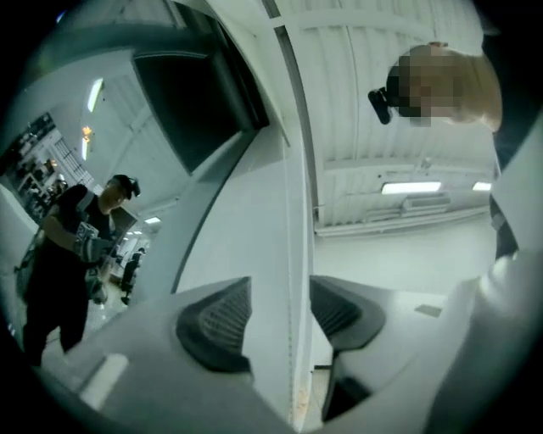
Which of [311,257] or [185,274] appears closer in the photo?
[185,274]

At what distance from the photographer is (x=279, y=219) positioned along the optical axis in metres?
0.335

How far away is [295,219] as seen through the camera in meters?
0.322

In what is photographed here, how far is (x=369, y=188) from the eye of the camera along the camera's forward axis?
5.899 feet

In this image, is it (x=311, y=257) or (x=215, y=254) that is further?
(x=311, y=257)

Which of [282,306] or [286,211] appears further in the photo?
[286,211]

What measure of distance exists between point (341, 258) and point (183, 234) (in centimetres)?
262.3

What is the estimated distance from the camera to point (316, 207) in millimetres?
2086

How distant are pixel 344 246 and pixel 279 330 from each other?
2689 millimetres

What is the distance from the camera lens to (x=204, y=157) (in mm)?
706

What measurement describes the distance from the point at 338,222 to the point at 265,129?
95.15 inches

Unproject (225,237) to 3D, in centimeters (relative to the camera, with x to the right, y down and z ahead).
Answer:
(-14.5, 6.3, 34.9)

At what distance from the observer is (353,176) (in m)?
1.685

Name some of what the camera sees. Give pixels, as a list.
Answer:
- chain [288,357]

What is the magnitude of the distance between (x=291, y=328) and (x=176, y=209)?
0.682 m

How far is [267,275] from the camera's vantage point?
252mm

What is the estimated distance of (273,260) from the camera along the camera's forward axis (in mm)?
270

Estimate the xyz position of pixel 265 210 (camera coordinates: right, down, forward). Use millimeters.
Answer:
(-29, -15, 368)
